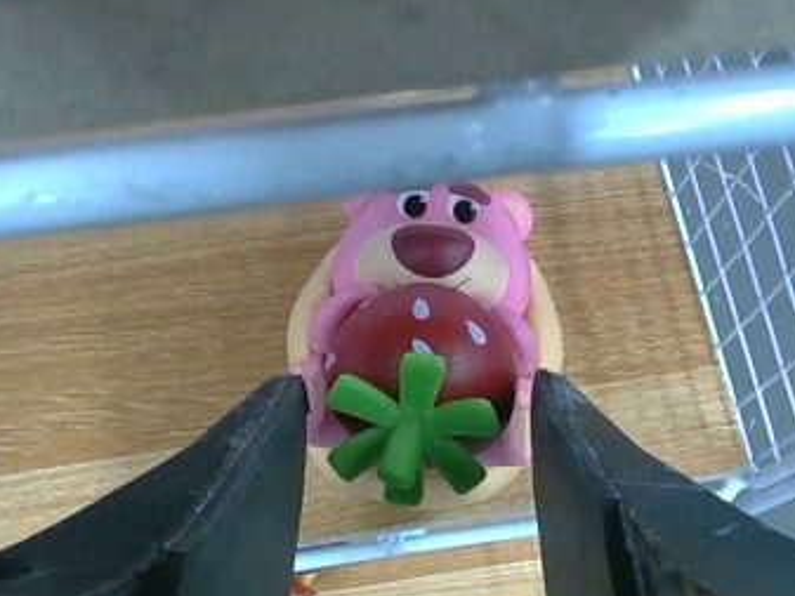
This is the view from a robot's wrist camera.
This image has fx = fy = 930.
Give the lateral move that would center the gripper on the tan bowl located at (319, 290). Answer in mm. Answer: left by 18 millimeters
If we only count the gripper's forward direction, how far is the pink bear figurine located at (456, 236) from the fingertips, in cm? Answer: 3 centimeters
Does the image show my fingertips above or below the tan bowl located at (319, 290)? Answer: below
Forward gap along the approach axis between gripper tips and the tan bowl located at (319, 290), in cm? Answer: 3 centimeters
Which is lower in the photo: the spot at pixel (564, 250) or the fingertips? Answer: the fingertips
